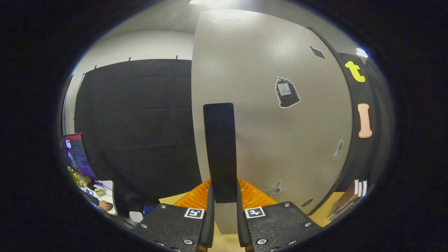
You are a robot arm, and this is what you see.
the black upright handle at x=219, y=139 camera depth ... 11.6 cm.
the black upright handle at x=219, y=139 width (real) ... 3.0 cm.
